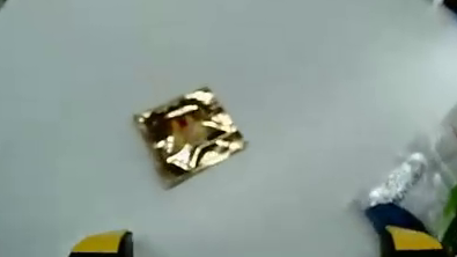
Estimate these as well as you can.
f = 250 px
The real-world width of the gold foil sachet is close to 61 mm.
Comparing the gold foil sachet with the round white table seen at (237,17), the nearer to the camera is the gold foil sachet.
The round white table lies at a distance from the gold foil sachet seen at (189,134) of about 164 mm.
